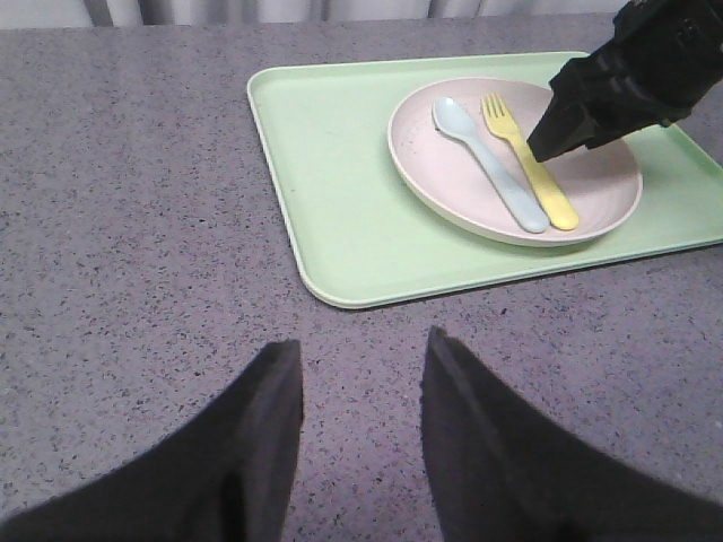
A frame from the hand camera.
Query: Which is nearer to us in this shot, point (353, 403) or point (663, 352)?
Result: Point (353, 403).
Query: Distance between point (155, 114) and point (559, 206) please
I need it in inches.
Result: Around 13 inches.
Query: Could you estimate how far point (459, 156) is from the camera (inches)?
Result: Around 18 inches.
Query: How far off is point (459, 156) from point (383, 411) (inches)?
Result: Around 9 inches.
